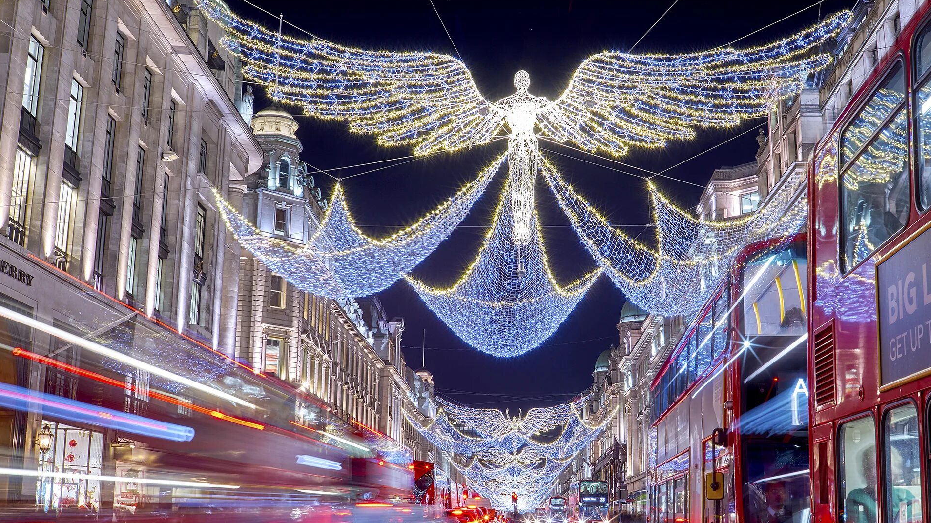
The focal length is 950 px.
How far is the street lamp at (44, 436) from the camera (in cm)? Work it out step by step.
Opposite edges: (47, 423), (41, 452)
True size ≈ 19.7 cm
Size in the image = √((47 - 41)² + (452 - 423)²) = 30 px
Distance from the camera = focal length × true size / size in the image = 950 × 19.7 / 30 = 623.8 cm
